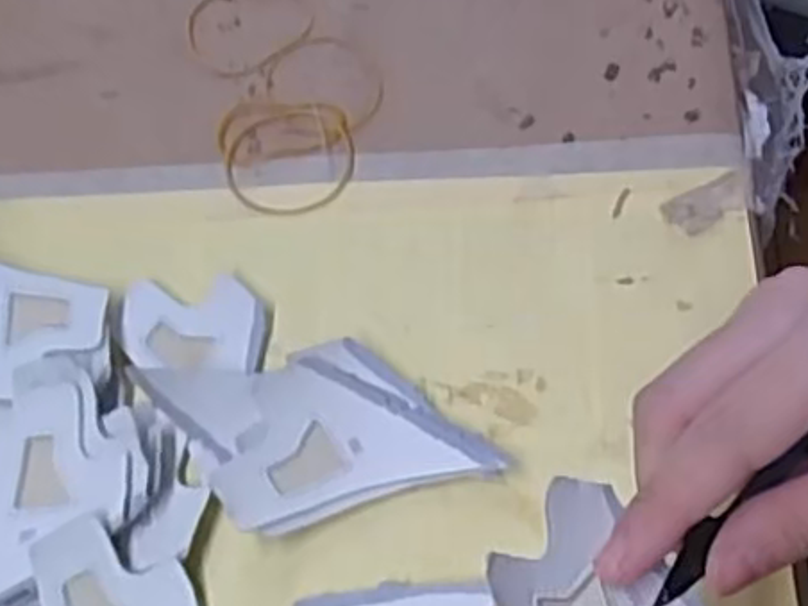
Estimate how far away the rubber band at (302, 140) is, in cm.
42.0
